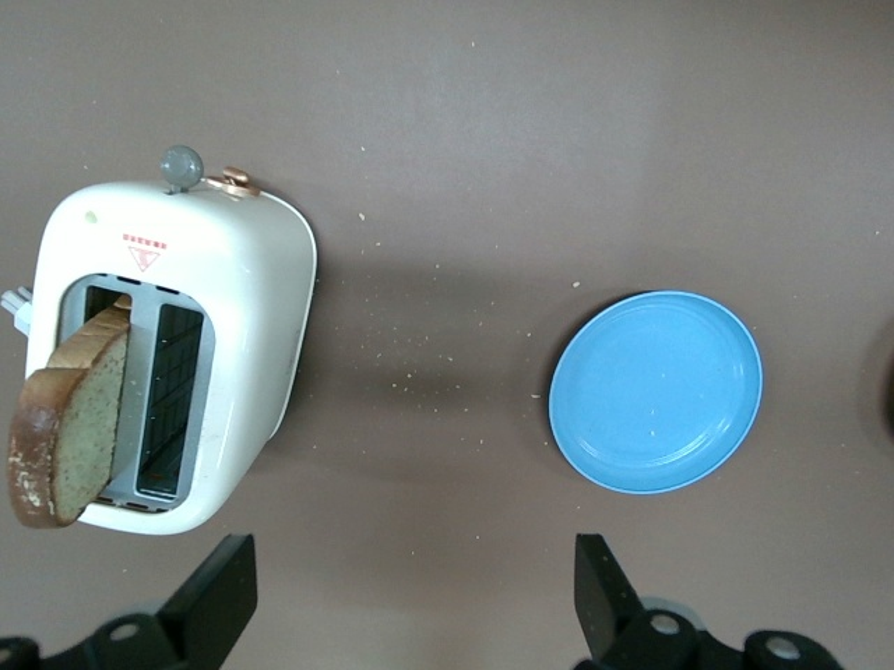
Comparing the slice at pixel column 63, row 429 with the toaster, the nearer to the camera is the slice.
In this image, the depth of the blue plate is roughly 50.9 cm.
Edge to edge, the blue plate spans 20.0 cm.
